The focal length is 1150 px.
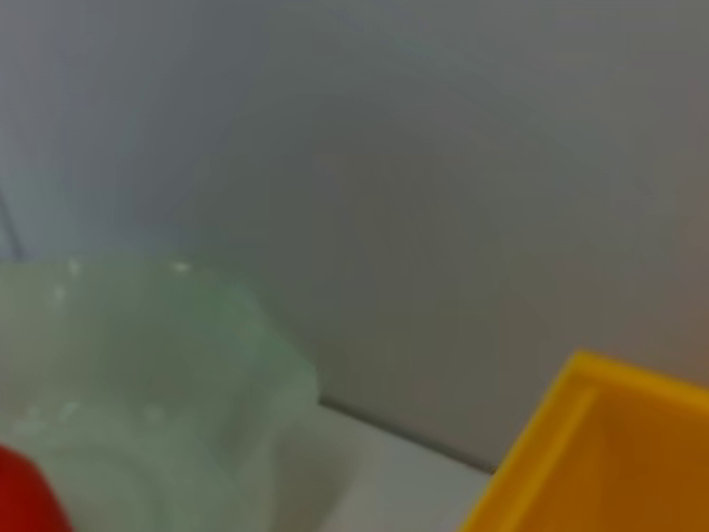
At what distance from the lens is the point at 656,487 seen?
342 millimetres

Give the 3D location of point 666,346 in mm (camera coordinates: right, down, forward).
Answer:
(101, 26, 367)

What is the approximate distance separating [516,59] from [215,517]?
21.1 centimetres

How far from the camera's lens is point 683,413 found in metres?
0.32

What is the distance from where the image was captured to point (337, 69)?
38.6 cm

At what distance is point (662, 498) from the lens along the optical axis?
34.3cm

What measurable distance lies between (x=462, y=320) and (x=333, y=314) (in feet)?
0.21

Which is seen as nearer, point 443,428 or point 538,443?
point 538,443

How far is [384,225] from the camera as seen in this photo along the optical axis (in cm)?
41.5

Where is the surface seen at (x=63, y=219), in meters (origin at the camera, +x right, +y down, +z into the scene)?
(-0.133, -0.022, 0.546)

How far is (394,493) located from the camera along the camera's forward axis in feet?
1.48

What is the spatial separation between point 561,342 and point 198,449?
0.531 ft

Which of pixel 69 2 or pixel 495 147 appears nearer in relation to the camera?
pixel 495 147

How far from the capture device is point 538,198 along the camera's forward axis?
1.196ft

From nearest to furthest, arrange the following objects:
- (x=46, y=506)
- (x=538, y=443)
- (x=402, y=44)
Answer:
(x=538, y=443), (x=402, y=44), (x=46, y=506)

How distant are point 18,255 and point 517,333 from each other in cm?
29.1

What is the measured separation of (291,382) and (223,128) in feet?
0.33

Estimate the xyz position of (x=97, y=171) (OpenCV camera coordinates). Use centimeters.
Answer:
(-10.9, -4.0, 50.5)

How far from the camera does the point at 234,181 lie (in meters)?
0.45

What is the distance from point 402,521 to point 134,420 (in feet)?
0.41

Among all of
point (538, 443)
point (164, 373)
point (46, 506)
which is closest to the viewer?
point (538, 443)

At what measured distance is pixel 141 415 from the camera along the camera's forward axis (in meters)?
0.49
